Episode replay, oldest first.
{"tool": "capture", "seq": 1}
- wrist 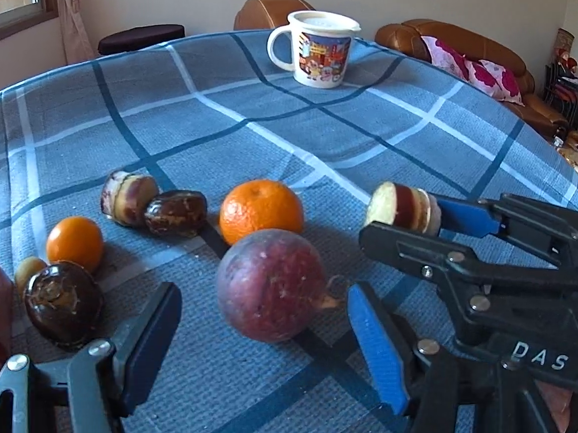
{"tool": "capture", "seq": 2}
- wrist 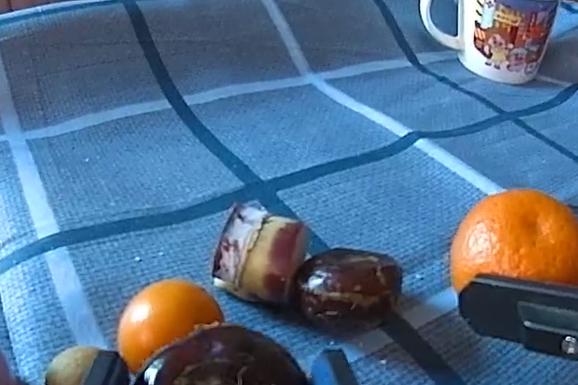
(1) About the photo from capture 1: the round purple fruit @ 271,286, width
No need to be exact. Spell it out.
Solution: two inches
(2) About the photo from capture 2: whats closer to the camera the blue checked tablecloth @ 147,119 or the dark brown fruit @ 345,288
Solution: the dark brown fruit
